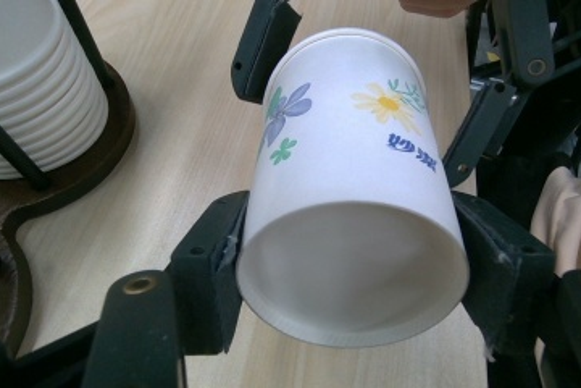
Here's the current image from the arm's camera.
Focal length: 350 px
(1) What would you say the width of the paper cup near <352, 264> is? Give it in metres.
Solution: I'd estimate 0.044 metres.
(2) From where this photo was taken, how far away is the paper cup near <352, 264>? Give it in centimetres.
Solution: It's 7.4 centimetres away.
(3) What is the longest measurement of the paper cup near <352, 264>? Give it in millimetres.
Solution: I make the paper cup near <352, 264> about 86 millimetres.
